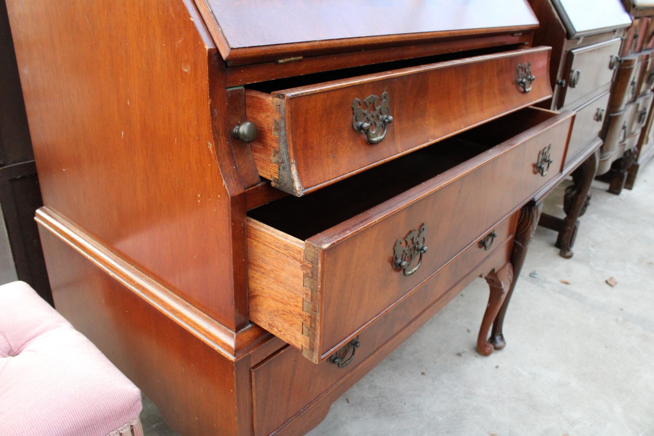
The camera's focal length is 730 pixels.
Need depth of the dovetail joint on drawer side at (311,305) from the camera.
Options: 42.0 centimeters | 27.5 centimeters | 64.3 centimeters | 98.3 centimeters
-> 98.3 centimeters
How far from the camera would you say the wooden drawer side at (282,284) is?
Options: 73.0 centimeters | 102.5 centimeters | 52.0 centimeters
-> 102.5 centimeters
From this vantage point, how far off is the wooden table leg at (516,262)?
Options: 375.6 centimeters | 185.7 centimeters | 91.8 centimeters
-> 185.7 centimeters
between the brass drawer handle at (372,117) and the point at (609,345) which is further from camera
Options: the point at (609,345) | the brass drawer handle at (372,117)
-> the point at (609,345)
